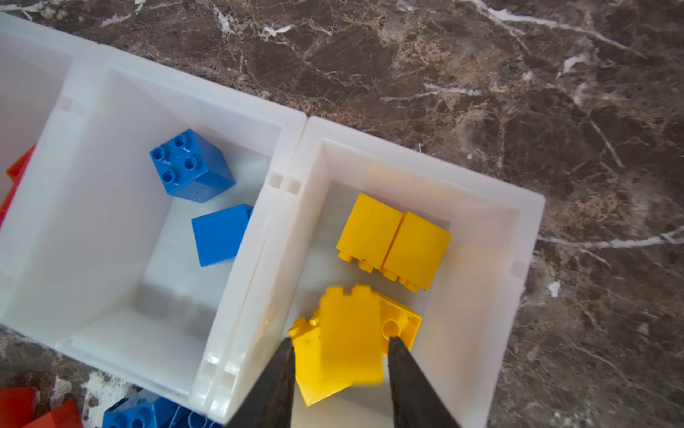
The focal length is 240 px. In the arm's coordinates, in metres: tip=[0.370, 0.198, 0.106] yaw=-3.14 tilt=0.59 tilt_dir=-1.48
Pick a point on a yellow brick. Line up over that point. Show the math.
Yellow brick: pixel (350, 334)
Going straight down, the gripper lands at: (340, 323)
Error right in the picture ≈ 0.005 m
Error up in the picture ≈ -0.005 m
Picture right, in the arm's axes = (cos(yaw), sin(yaw)) = (cos(-3.14), sin(-3.14)) = (-1.000, -0.002)
Picture up, in the arm's axes = (-sin(yaw), cos(yaw)) = (0.002, -1.000)
Move = error right * picture right + error up * picture up = 0.005 * (-1.000, -0.002) + (-0.005) * (0.002, -1.000) = (-0.005, 0.005) m
New position = tip + move = (0.370, 0.198) + (-0.005, 0.005) = (0.365, 0.203) m
Distance to move = sqrt((-0.005)^2 + 0.005^2) = 0.007 m
Lined up already (within 0.02 m)? 0.007 < 0.02, so yes
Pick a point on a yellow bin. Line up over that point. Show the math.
Yellow bin: pixel (426, 161)
Going straight down, the gripper lands at: (340, 323)
Error right in the picture ≈ 0.041 m
Error up in the picture ≈ 0.075 m
Picture right, in the arm's axes = (cos(yaw), sin(yaw)) = (cos(-3.14), sin(-3.14)) = (-1.000, -0.002)
Picture up, in the arm's axes = (-sin(yaw), cos(yaw)) = (0.002, -1.000)
Move = error right * picture right + error up * picture up = 0.041 * (-1.000, -0.002) + 0.075 * (0.002, -1.000) = (-0.041, -0.075) m
New position = tip + move = (0.370, 0.198) + (-0.041, -0.075) = (0.329, 0.123) m
Distance to move = sqrt((-0.041)^2 + (-0.075)^2) = 0.085 m
Lined up already (within 0.02 m)? 0.085 >= 0.02, so no
